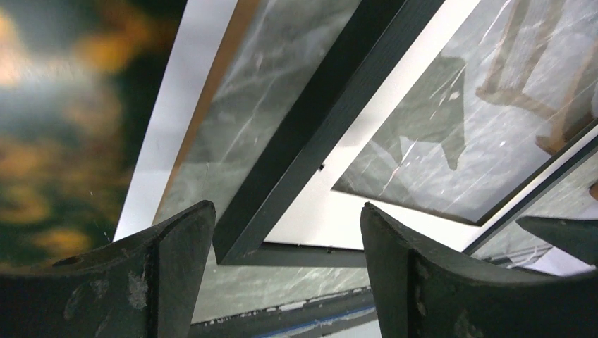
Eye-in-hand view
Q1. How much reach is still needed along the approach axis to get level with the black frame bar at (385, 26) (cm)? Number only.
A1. 5

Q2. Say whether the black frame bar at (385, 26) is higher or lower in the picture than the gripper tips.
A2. higher

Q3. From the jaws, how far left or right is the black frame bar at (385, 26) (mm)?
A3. 44 to the right

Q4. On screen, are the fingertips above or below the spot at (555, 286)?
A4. above

